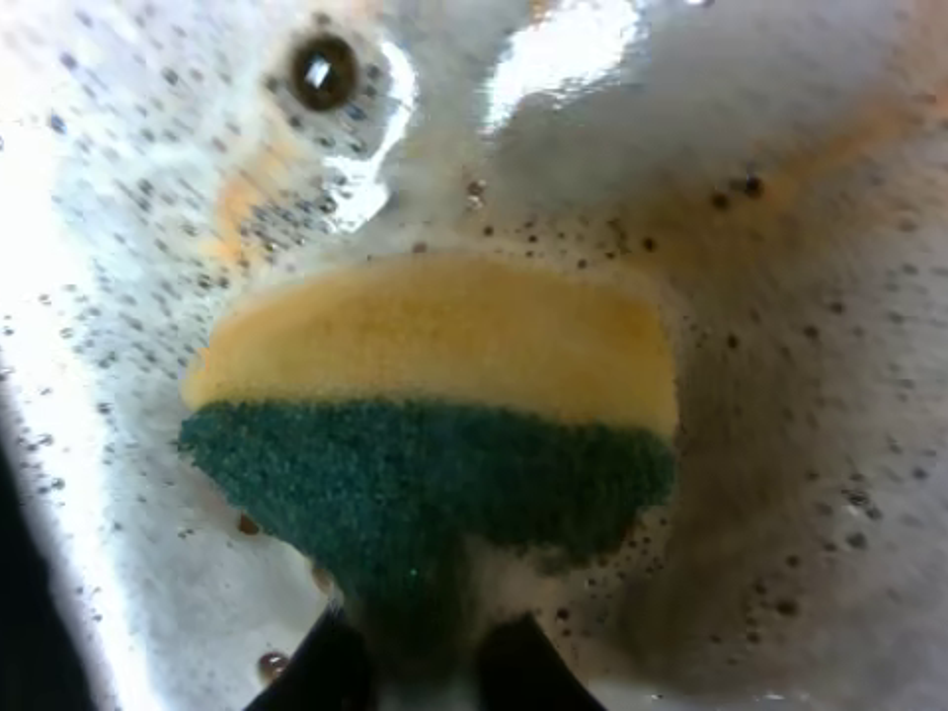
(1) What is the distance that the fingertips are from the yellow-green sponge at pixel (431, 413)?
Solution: 0.036 m
